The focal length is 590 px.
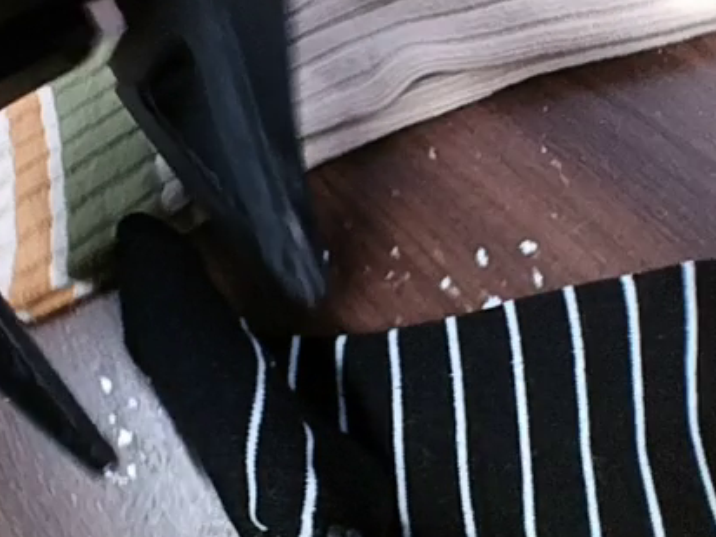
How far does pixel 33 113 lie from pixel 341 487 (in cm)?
15.6

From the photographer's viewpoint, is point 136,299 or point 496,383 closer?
point 496,383

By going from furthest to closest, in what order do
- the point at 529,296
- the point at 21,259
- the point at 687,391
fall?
the point at 21,259, the point at 529,296, the point at 687,391

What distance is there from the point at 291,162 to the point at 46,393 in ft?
0.178

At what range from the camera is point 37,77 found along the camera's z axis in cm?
10.8

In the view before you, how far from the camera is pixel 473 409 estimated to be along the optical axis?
0.351 ft

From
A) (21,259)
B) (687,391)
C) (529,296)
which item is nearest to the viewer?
(687,391)

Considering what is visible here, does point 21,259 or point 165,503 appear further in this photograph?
point 21,259

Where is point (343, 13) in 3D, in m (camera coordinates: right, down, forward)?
(-0.003, -0.069, 0.150)

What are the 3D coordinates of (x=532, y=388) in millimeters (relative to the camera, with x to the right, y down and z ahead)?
(33, 22, 105)

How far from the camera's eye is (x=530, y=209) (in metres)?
0.123

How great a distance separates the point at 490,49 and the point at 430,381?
0.254 feet

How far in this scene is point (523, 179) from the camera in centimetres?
12.6

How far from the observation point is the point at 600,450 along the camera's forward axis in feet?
0.316

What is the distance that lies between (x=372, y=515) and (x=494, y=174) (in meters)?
0.076

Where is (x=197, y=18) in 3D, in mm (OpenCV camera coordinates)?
(-25, -40, 86)

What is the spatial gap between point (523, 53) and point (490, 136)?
0.022 meters

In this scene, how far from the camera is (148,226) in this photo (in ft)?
0.452

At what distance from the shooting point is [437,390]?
4.37 inches

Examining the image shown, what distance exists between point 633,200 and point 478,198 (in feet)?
0.113

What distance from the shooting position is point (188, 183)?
0.122 m

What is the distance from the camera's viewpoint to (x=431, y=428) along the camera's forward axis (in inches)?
4.24

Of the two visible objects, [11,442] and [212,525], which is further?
[11,442]
